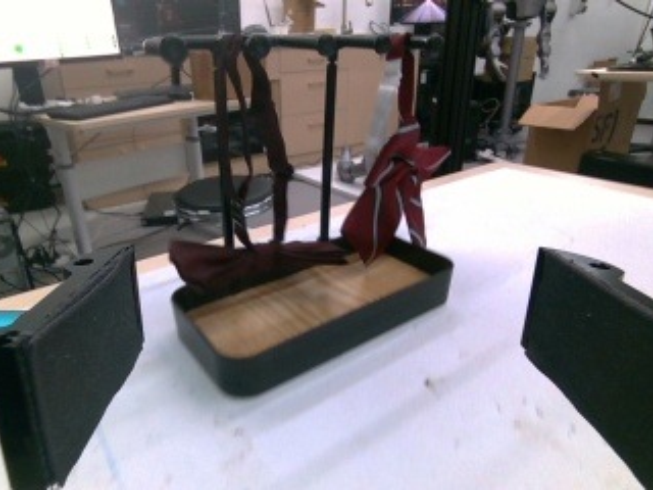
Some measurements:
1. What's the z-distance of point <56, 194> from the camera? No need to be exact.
Approx. 244 centimetres.
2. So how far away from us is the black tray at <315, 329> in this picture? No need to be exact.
Approx. 27 centimetres.
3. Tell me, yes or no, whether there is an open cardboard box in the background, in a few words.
Yes, on the right side.
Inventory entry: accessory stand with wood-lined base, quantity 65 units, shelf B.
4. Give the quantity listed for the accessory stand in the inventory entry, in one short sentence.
The entry lists 65 units of the accessory stand.
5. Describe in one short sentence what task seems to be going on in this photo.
A robot gripper seems to be handling or arranging neckties on a small black stand.
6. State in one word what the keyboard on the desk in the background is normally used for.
Typing
